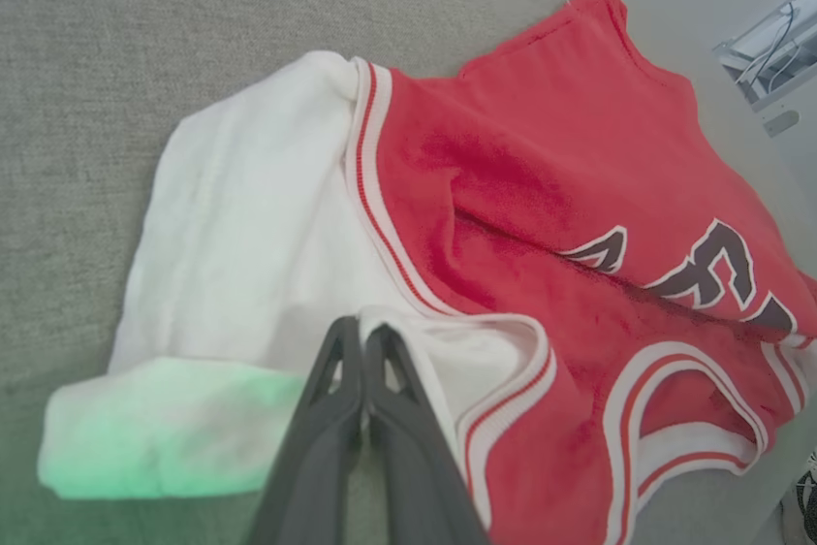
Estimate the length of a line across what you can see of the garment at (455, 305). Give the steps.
Real span ≈ 19.0 cm
Endpoints: (282, 69), (628, 541)
Apparent span = sqrt((628 - 282)^2 + (541 - 69)^2) = 585 px
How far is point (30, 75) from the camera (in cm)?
12.4
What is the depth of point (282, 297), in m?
0.12
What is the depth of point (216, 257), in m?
0.12
